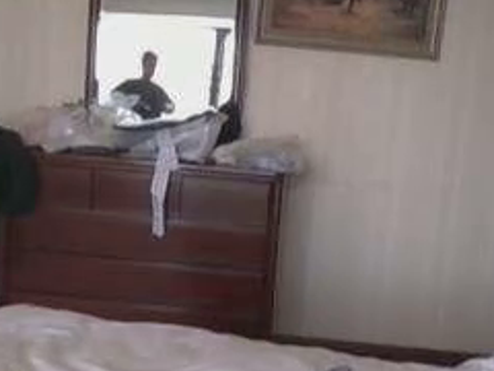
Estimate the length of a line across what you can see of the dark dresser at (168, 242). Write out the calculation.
Real size ~ 113.5 cm
Edges: (3, 222), (275, 256)
Size in pixels = sqrt((275 - 3)**2 + (256 - 222)**2) = 274 px
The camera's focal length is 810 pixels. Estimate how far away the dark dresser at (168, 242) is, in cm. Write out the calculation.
Distance = focal length * real size / size in pixels = 810 * 113.5 / 274 = 335.5 cm
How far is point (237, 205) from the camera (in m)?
3.236
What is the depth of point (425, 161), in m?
3.632
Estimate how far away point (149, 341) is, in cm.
171.7
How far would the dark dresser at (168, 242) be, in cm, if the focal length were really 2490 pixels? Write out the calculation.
Distance = focal length * real size / size in pixels = 2490 * 113.5 / 274 = 1031.4 cm
